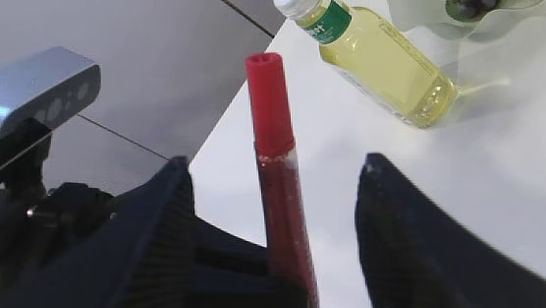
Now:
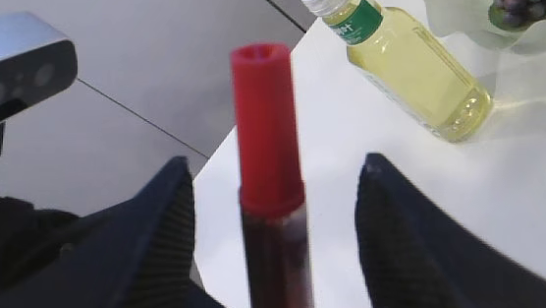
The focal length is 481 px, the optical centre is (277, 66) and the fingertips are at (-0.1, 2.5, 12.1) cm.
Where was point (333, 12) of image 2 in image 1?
[305, 15]
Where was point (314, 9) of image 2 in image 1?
[287, 13]
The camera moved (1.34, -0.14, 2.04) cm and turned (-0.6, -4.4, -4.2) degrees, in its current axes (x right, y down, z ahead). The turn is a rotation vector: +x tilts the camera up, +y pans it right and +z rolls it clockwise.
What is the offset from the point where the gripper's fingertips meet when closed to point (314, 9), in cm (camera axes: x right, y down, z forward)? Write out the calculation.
Match in image 1: (287, 13)
Lens distortion: small
With the camera's turn undone = (287, 13) rotated by (0.6, 4.4, 4.2) degrees = (328, 10)
Shift in x = 328 - 314 = 14 px
Pixels from centre = 328 - 277 = 51 px
Depth = (focal length * move right - pixels from centre * move ahead) / shift = (481 * 1.34 - 51 * 2.04) / 14 = (644.54 - 104.04) / 14 = 540.5 / 14 = 38.6 cm
Right of the camera = (x - centre x) * depth / focal length = (314 - 277) * 38.6 / 481 = 3.0 cm
Down from the camera = (y - centre y) * depth / focal length = (9 - 66) * 38.6 / 481 = -4.6 cm
Offset = (right, down, depth) - fingertips = (3.0, -4.6, 38.6) - (-0.1, 2.5, 12.1) = (3.1, -7.1, 26.5) cm
Between the fingers? no
